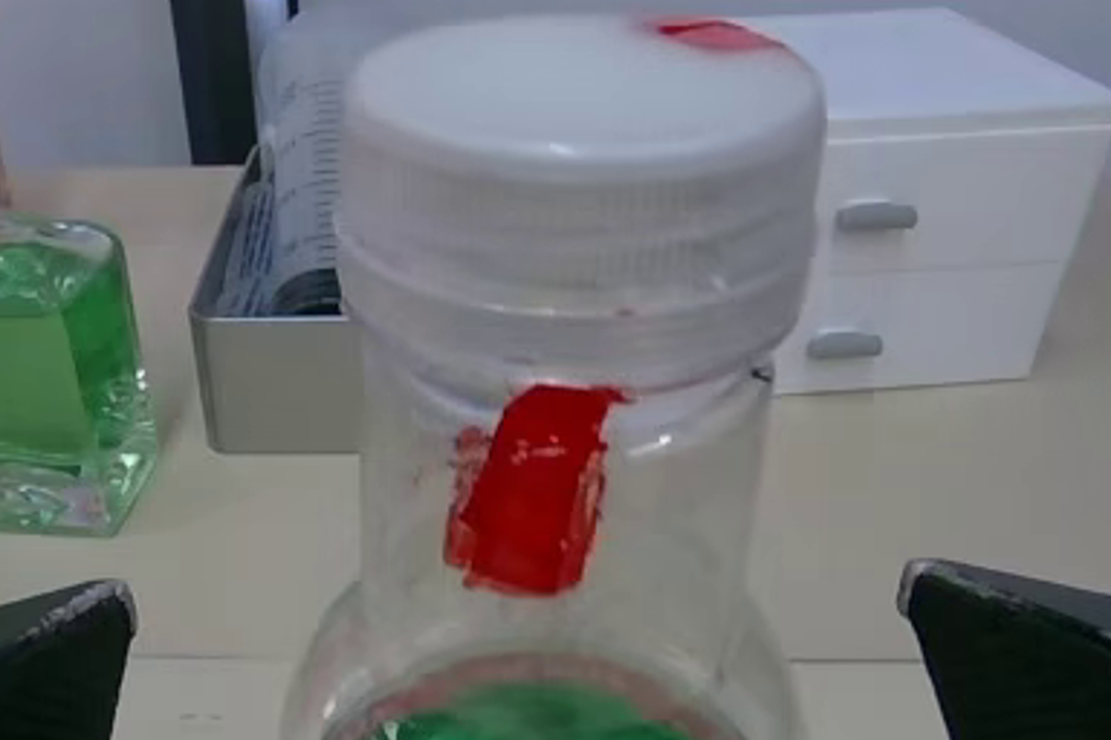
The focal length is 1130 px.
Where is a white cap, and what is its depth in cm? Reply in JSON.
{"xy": [562, 166], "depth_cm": 7.1}
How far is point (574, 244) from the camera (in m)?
0.07
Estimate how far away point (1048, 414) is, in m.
0.41
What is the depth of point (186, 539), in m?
0.37
